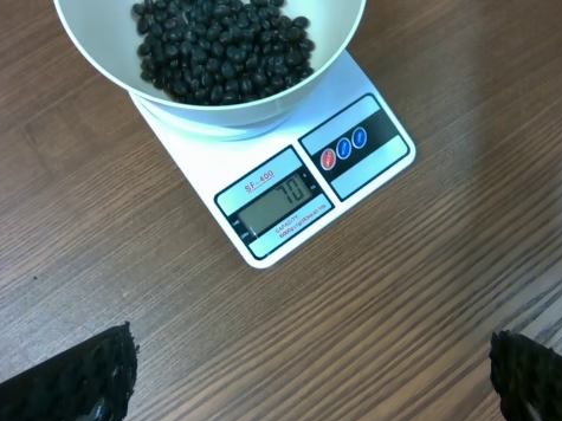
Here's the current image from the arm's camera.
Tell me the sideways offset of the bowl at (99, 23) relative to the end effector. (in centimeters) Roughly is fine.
13 cm to the left
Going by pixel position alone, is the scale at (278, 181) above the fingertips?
yes
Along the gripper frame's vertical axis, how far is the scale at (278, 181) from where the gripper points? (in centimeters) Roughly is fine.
3 cm down
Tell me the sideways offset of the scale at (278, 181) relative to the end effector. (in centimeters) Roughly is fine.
3 cm to the left
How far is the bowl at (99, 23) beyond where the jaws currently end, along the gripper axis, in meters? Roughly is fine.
0.18 m
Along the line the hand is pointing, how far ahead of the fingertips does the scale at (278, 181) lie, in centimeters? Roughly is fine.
18 cm
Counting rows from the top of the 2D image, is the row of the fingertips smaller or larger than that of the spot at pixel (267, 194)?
larger
